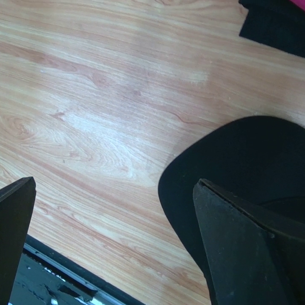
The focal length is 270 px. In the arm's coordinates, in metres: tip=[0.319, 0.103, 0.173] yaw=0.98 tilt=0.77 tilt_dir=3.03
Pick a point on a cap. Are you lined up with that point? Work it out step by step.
Cap: pixel (260, 165)
Where the gripper would land if it went straight down: (175, 137)
Error right in the picture ≈ 0.081 m
Error up in the picture ≈ -0.015 m
Picture right, in the arm's axes = (cos(yaw), sin(yaw)) = (cos(0.98), sin(0.98)) = (0.557, 0.830)
Picture up, in the arm's axes = (-sin(yaw), cos(yaw)) = (-0.830, 0.557)
Move = error right · picture right + error up · picture up = 0.081 · (0.557, 0.830) + (-0.015) · (-0.830, 0.557) = (0.058, 0.059) m
Target = tip + move = (0.319, 0.103) + (0.058, 0.059) = (0.377, 0.162) m
Length of the move = √(0.058² + 0.059²) = 0.083 m
Lined up (within 0.02 m)? 0.083 ≥ 0.02, so no
